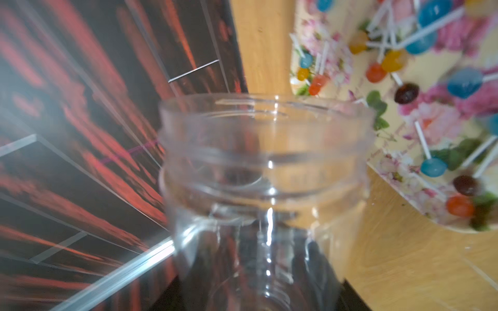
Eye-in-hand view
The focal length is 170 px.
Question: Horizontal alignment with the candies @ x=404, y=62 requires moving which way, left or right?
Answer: Right

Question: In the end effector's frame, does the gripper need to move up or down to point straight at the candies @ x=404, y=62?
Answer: Up

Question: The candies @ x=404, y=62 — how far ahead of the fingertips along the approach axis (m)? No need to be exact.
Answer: Approx. 0.07m

